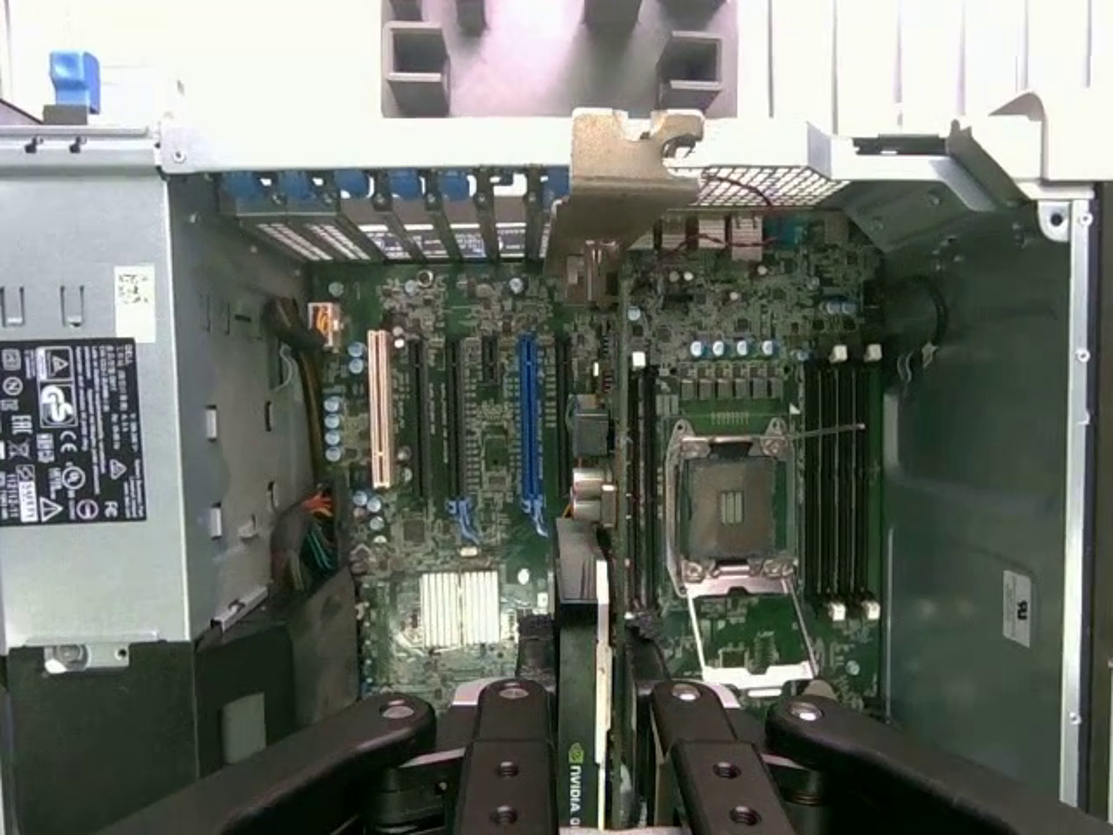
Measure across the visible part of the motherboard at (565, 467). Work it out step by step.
Physical size ≈ 31.5 cm
Edge pixels: (331, 473), (879, 459)
Size in pixels = √((879 - 331)² + (473 - 459)²) = 548 px
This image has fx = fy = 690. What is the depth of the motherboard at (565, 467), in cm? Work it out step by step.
Depth = focal length · physical size / size in pixels = 690 · 31.5 / 548 = 39.7 cm
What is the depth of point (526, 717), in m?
0.101
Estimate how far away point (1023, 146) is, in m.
0.246
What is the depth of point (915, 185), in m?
0.266
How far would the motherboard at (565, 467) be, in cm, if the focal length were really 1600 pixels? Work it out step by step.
Depth = focal length · physical size / size in pixels = 1600 · 31.5 / 548 = 92.0 cm
